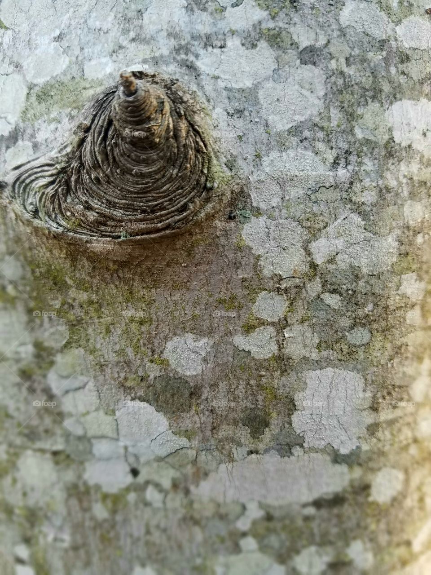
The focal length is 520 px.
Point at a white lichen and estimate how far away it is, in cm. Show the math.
Location: (332, 409)
Edges: (328, 444), (336, 369)
Span in pixels = sqrt((336 - 328)^2 + (444 - 369)^2) = 75 px
Real span: about 2.7 cm
Distance from the camera = focal length * real span / span in pixels = 520 * 2.7 / 75 = 18.7 cm
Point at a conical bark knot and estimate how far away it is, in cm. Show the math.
Location: (125, 166)
Edges: (27, 217), (206, 125)
Span in pixels = sqrt((206 - 27)^2 + (217 - 125)^2) = 201 px
Real span: about 6.9 cm
Distance from the camera = focal length * real span / span in pixels = 520 * 6.9 / 201 = 17.9 cm
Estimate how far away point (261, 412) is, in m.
0.19
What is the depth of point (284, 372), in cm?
18.6
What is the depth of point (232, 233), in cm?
18.2
